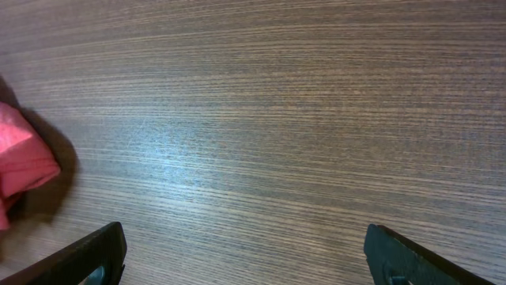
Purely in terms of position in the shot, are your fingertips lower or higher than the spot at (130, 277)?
Higher.
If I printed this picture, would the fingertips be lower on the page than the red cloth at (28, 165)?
Yes.
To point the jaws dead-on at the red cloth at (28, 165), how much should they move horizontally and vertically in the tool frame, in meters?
0.203 metres left, 0.045 metres down.
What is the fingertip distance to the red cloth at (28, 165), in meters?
0.244 metres.
